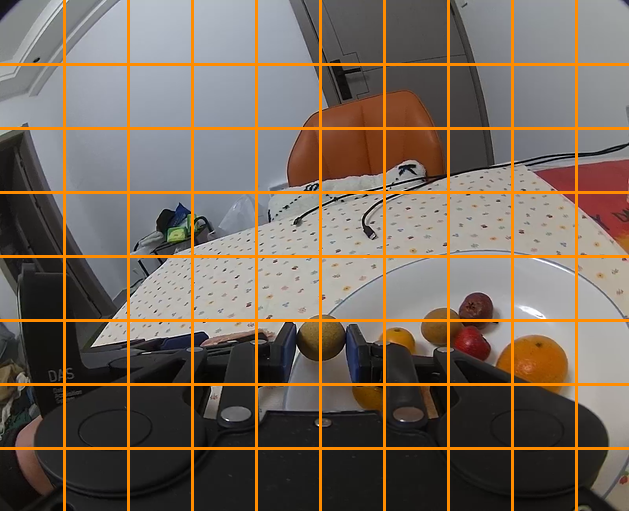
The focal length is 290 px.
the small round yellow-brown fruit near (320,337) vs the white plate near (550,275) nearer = the small round yellow-brown fruit
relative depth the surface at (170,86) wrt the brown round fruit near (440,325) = 125 cm
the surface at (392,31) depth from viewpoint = 119 cm
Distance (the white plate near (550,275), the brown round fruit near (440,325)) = 9 cm
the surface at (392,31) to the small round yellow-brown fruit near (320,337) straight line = 169 cm
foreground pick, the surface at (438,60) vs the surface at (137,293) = the surface at (137,293)
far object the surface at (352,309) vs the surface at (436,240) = the surface at (436,240)
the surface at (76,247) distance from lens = 195 cm
